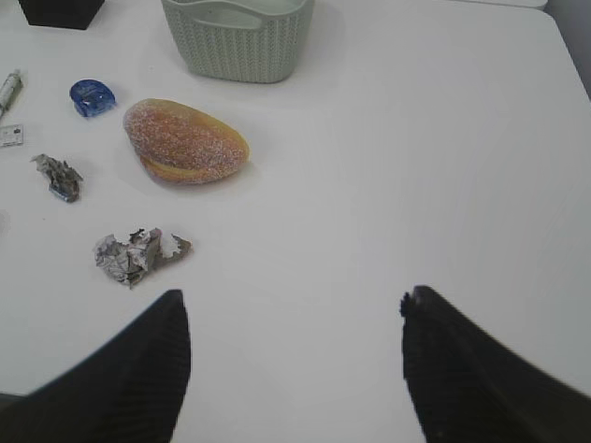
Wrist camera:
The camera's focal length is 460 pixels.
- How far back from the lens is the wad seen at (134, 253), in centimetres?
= 36.1
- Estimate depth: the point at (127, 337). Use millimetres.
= 92
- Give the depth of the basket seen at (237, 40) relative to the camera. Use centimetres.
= 44.8
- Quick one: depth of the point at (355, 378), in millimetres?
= 332
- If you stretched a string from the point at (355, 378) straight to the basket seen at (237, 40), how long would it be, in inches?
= 12.9
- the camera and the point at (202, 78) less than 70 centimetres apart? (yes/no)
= Yes.
